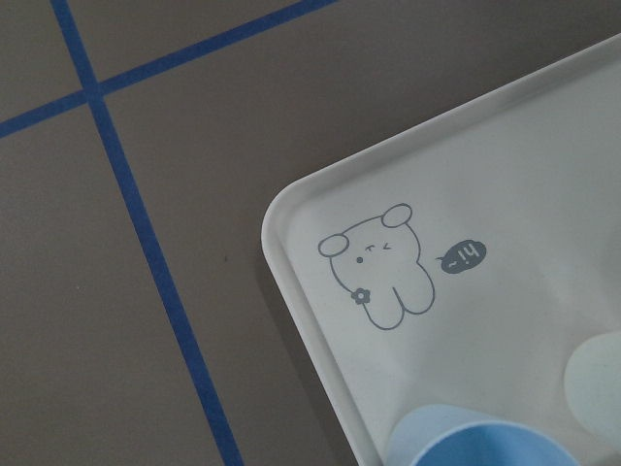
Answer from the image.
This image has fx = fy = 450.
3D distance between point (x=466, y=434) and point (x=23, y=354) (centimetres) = 25.0
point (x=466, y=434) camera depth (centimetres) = 24.0
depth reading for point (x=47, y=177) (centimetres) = 27.4
